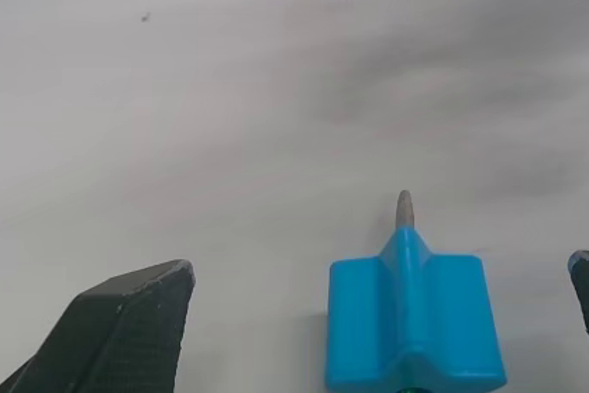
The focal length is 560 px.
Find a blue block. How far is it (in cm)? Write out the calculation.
Location: (412, 324)
Edge pixels: (329, 327), (494, 324)
Apparent size = √((494 − 329)² + (327 − 324)²) = 165 px
True size ≈ 3.1 cm
Distance = focal length × true size / apparent size = 560 × 3.1 / 165 = 10.5 cm
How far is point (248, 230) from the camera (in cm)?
15.4
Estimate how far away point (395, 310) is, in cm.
10.4
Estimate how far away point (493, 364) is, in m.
0.097
